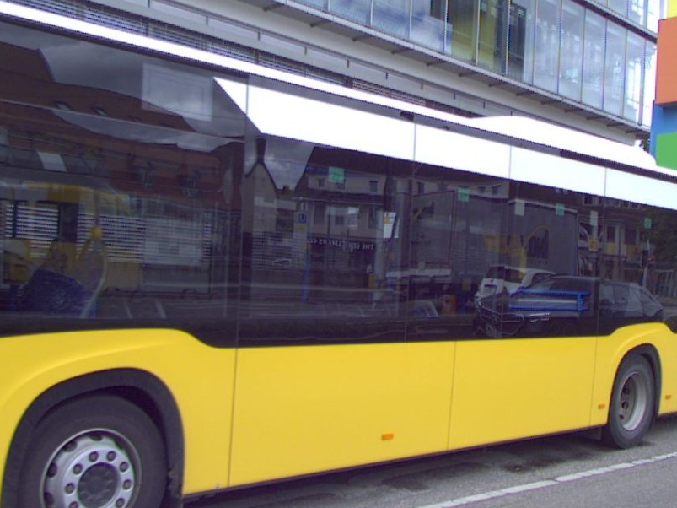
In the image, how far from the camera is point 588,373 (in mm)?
7760

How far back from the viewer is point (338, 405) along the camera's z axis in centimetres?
567

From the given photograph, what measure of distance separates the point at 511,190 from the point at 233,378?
302cm

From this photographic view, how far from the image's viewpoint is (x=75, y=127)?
442cm

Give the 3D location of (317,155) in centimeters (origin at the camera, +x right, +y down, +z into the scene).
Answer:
(-14, -63, 559)

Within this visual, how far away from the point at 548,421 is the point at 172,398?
3.88m

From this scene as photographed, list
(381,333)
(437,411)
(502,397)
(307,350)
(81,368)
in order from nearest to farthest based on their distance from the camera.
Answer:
1. (81,368)
2. (307,350)
3. (381,333)
4. (437,411)
5. (502,397)

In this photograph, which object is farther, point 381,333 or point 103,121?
point 381,333

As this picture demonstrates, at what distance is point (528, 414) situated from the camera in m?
7.17

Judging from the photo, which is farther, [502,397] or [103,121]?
[502,397]

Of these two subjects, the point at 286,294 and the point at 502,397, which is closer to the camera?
the point at 502,397

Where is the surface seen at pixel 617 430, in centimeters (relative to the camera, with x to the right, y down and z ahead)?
(279, 170, 828)

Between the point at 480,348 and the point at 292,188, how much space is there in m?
2.13

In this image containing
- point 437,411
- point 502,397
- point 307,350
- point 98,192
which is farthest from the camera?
point 502,397

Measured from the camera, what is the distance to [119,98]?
4570 millimetres

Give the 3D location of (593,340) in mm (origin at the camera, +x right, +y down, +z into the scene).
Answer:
(2400, 784, 7802)

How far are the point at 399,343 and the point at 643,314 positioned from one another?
352cm

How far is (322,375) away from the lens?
558 centimetres

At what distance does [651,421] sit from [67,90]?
675 cm

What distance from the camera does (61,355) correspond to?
4373 millimetres

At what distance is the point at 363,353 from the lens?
5.80 m

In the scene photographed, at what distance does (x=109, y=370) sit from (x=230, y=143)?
4.95ft

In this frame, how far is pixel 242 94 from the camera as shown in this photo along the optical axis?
202 inches
